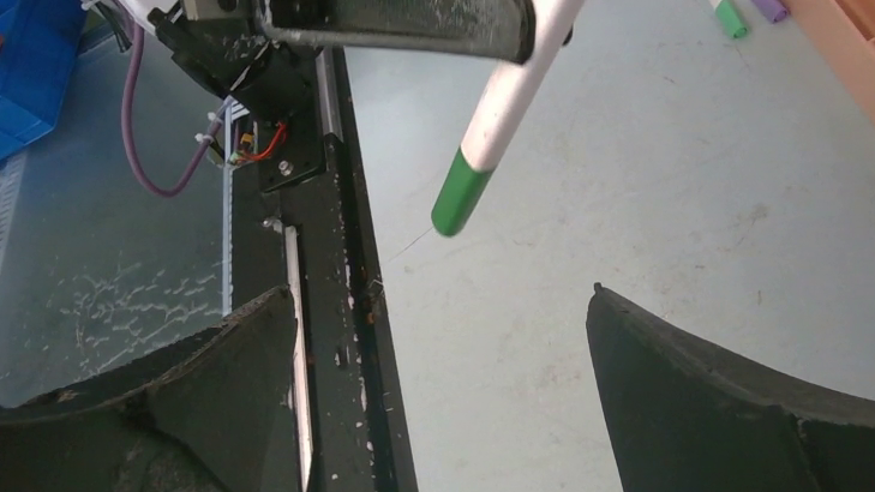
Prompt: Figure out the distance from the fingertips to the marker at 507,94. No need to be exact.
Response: 6 cm

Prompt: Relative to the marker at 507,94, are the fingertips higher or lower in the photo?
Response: lower

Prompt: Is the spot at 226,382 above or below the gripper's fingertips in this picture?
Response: below

